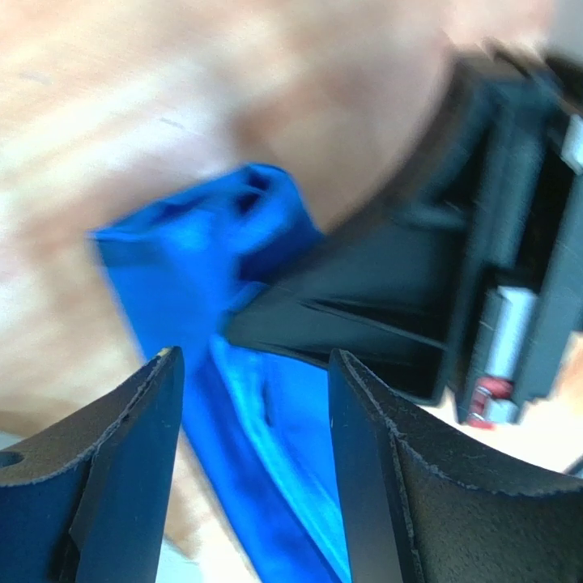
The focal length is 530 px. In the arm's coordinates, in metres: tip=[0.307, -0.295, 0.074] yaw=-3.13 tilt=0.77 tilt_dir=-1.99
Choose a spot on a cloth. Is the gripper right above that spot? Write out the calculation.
Cloth: at (191, 252)
Going straight down, the gripper lands at: (206, 324)
Gap right in the picture ~ -0.009 m
Gap up in the picture ~ 0.028 m
Picture right, in the arm's axes = (cos(yaw), sin(yaw)) = (cos(-3.13), sin(-3.13)) = (-1.000, -0.012)
Picture up, in the arm's axes = (-sin(yaw), cos(yaw)) = (0.012, -1.000)
Move = gap right * picture right + gap up * picture up = -0.009 * (-1.000, -0.012) + 0.028 * (0.012, -1.000) = (0.009, -0.028) m
Goal = tip + move = (0.307, -0.295) + (0.009, -0.028) = (0.316, -0.323) m
Length of the move = sqrt(0.009**2 + (-0.028)**2) = 0.029 m
Lined up (within 0.02 m)? 0.029 >= 0.02, so no
